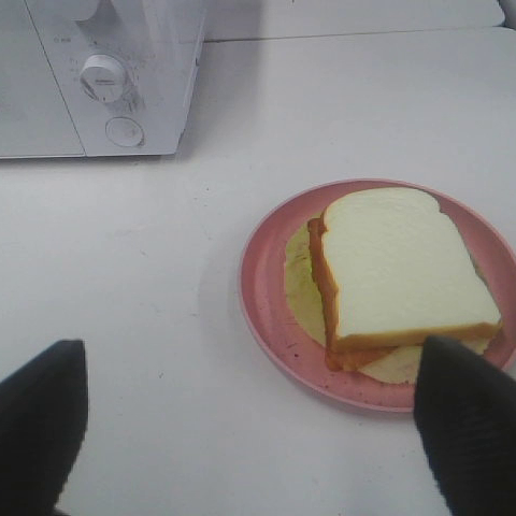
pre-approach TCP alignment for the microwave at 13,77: 7.9 inches to the left, then 1.3 inches up
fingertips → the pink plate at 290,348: 11.0 inches
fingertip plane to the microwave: 15.6 inches
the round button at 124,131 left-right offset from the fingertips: 4.4 inches to the left
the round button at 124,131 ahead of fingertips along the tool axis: 16.3 inches
